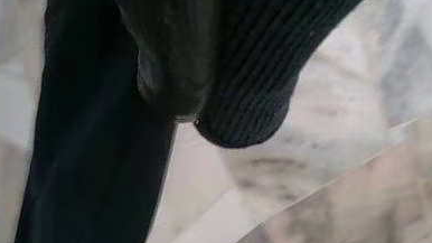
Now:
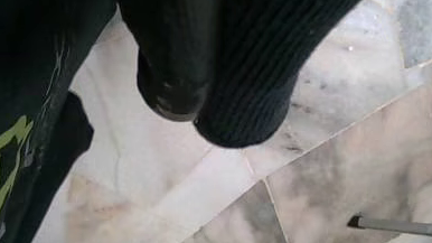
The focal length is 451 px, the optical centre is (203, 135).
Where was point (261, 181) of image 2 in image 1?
[261, 225]
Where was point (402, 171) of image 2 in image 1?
[388, 213]
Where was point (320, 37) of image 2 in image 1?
on the gripper
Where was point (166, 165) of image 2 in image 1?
[175, 214]
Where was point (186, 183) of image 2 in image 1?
[193, 228]
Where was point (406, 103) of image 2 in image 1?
[391, 156]
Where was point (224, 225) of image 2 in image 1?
out of view
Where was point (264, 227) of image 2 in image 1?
out of view
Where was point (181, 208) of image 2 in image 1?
out of view
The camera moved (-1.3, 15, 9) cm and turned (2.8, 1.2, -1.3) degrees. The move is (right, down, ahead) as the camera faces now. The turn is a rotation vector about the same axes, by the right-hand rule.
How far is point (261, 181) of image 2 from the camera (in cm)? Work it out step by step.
Same point in image 1: (261, 225)
Lens distortion: small
Corrected for the turn = (261, 225) rotated by (-2.8, -1.2, 1.3) degrees = (250, 249)
Shift in y = 249 − 181 = 68 px
Pixels from centre = 249 − 135 = 114 px
Depth = (focal length × move down − pixels from centre × move ahead) ÷ shift = (451 × 15 − 114 × 9) ÷ 68 = (6765 − 1026) ÷ 68 = 5739 ÷ 68 = 84.4 cm
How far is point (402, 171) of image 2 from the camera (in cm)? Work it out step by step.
Same point in image 1: (388, 213)
Lens distortion: small
Corrected for the turn = (388, 213) rotated by (-2.8, -1.2, 1.3) degrees = (377, 239)
Shift in y = 239 − 171 = 68 px
Pixels from centre = 239 − 135 = 104 px
Depth = (focal length × move down − pixels from centre × move ahead) ÷ shift = (451 × 15 − 104 × 9) ÷ 68 = (6765 − 936) ÷ 68 = 5829 ÷ 68 = 85.7 cm
